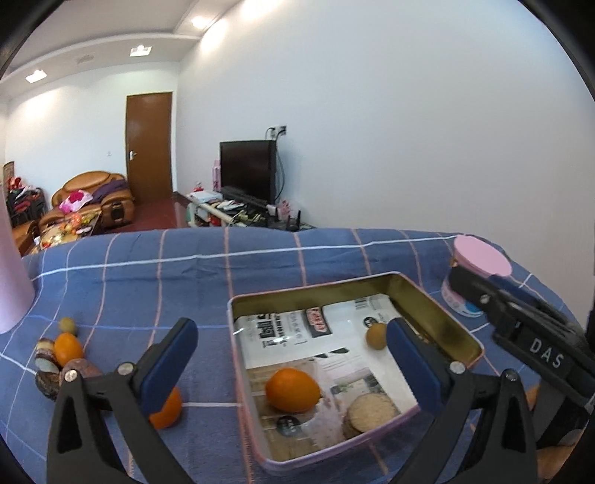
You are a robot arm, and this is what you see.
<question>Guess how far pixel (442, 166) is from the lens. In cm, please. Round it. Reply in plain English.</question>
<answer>Pixel (442, 166) lies at roughly 78 centimetres from the camera.</answer>
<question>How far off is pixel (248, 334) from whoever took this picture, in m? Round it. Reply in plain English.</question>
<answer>The camera sees pixel (248, 334) at a depth of 0.21 metres.</answer>
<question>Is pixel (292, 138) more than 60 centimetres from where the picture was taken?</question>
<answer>yes</answer>
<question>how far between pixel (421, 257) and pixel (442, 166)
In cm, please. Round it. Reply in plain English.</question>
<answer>The 3D distance between pixel (421, 257) and pixel (442, 166) comes to 76 centimetres.</answer>
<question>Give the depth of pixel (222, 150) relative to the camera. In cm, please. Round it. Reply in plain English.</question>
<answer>The camera is separated from pixel (222, 150) by 179 centimetres.</answer>
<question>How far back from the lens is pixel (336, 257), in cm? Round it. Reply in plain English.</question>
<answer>From where the picture was taken, pixel (336, 257) is about 29 centimetres away.</answer>
